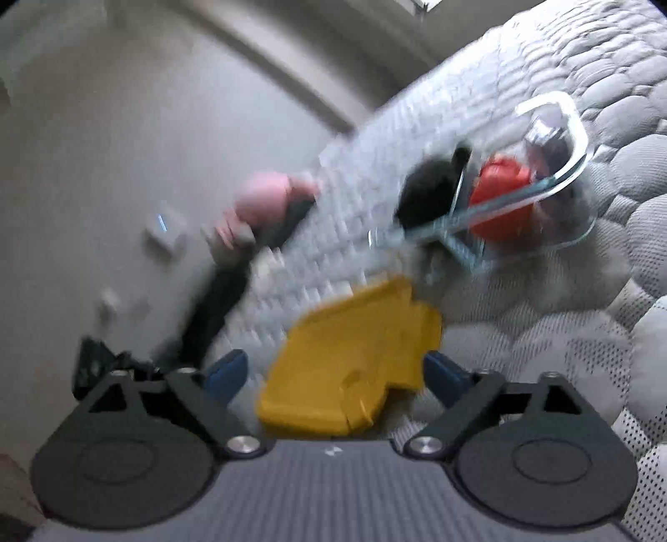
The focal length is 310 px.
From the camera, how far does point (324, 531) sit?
0.115ft

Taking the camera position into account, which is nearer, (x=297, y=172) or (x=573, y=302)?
(x=573, y=302)

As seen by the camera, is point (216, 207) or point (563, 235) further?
point (216, 207)

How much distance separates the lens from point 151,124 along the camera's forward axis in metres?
1.174

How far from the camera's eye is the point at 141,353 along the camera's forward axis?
1.068 meters

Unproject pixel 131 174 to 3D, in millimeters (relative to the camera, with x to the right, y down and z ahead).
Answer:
(-904, -477, 1121)

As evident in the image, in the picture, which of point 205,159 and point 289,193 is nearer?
point 289,193

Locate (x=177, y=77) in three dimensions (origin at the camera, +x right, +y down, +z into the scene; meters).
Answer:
(-0.831, -1.082, 1.242)

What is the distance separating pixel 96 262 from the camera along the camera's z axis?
102.5 centimetres

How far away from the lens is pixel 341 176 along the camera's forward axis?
939mm

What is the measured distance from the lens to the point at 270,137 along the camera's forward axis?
4.823 feet

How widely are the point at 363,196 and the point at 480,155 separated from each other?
11.86 inches

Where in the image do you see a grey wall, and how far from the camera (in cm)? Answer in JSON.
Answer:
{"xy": [124, 125], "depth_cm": 111.1}

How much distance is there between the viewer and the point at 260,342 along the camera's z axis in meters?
0.500

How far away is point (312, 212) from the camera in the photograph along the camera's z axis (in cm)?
89.4

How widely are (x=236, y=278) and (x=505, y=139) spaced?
73.3cm

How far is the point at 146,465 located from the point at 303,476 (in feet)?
0.099

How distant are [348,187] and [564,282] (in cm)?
65.3

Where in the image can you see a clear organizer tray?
(558, 175)
